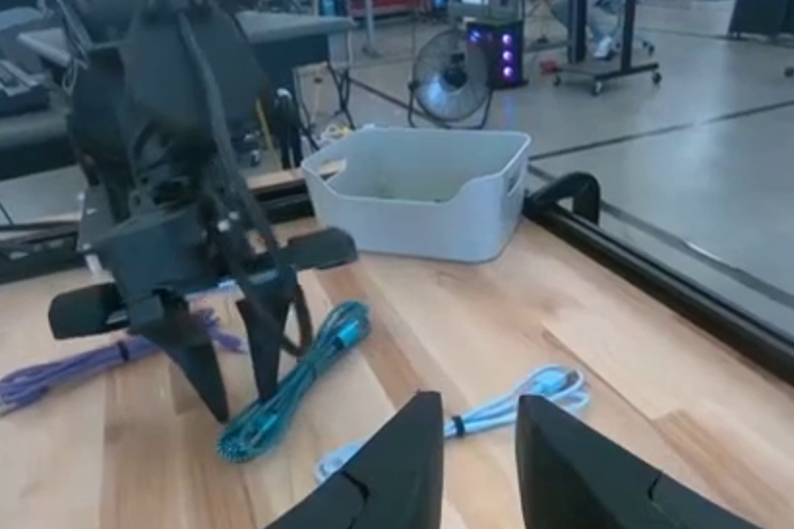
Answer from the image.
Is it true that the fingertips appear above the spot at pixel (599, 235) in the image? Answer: No.
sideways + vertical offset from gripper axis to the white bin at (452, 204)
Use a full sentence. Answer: Aligning the claw with the white bin at (452, 204) in gripper coordinates takes 15 mm right and 48 mm down.
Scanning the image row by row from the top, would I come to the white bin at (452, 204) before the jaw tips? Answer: Yes.
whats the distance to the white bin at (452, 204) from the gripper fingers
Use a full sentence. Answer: Measured from the fingertips, the white bin is 444 mm away.
